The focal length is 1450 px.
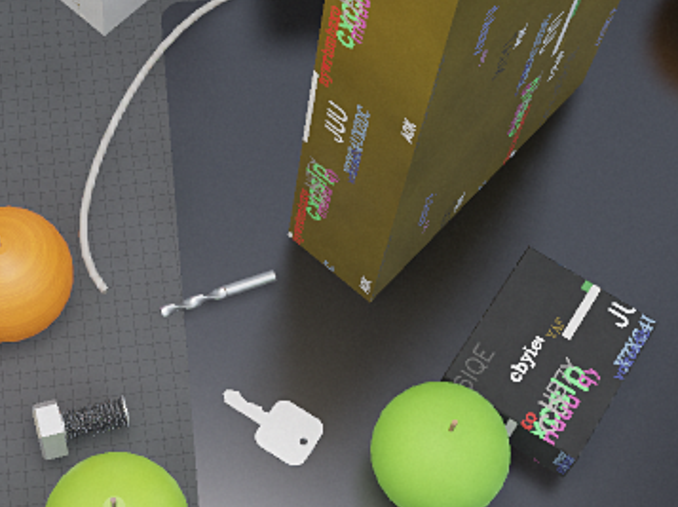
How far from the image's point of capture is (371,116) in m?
0.61

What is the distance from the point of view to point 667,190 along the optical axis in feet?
2.61

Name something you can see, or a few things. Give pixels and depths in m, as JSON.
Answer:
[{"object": "bolt", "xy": [75, 424], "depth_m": 0.683}, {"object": "key", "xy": [280, 428], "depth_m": 0.708}]

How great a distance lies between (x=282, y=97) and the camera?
79.6 centimetres

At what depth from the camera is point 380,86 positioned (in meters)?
0.59

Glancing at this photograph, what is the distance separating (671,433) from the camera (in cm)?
73.2

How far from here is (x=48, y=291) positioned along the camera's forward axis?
0.68m

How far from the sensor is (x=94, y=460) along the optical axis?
2.108 ft
